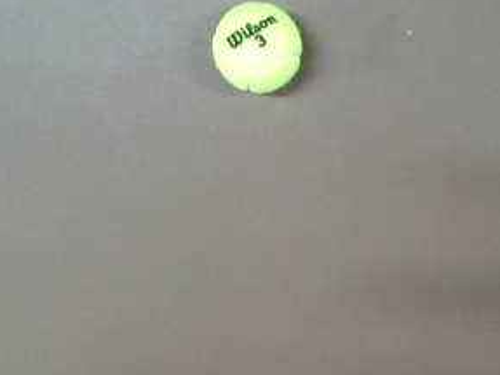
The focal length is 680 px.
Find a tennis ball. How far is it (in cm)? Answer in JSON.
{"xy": [255, 46], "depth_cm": 50.7}
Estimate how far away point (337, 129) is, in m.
0.58
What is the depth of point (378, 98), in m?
0.57
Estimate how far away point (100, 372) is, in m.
0.64
